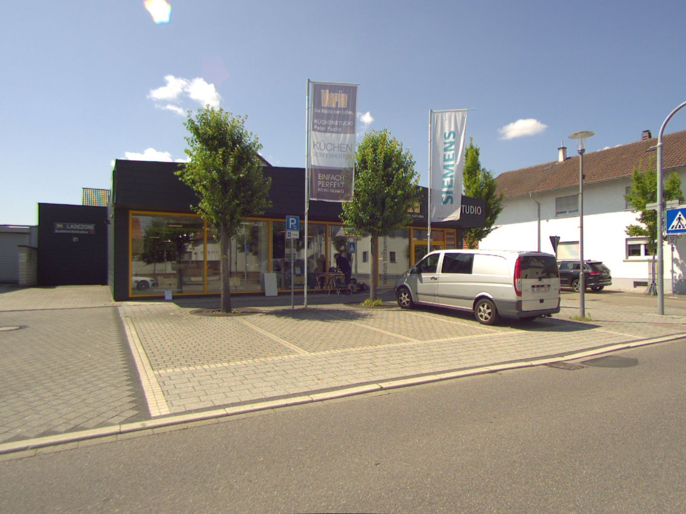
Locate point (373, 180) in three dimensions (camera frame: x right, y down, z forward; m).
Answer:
(0.96, -2.35, 13.53)

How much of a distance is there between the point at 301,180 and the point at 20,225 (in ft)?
48.1

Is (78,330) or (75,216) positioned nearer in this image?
(78,330)

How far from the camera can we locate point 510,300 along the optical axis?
10.1 metres

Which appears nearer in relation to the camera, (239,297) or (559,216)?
(239,297)

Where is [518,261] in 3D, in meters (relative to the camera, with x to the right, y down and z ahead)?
(4.18, 0.10, 10.07)

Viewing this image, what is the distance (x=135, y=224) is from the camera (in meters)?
16.4

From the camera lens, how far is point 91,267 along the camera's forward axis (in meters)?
21.7

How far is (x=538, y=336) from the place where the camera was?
8917mm

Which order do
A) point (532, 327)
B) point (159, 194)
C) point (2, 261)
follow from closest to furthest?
point (532, 327) → point (159, 194) → point (2, 261)

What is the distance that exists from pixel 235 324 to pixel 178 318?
157cm

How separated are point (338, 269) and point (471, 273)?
697 cm

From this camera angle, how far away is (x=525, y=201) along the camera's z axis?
1218 inches

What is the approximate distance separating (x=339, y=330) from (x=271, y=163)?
810cm

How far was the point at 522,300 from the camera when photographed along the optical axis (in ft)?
33.4

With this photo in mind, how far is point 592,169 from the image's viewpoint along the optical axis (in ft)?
88.8

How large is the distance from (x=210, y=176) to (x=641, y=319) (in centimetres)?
1227

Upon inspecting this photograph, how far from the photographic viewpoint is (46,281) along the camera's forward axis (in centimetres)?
1978

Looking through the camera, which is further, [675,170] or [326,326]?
[675,170]

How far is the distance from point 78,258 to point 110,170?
36.5 ft

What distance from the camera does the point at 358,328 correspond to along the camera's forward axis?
927cm

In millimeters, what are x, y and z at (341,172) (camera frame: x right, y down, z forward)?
(-60, -2573, 13407)

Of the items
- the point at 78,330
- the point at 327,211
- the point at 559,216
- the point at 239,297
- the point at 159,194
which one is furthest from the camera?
the point at 559,216
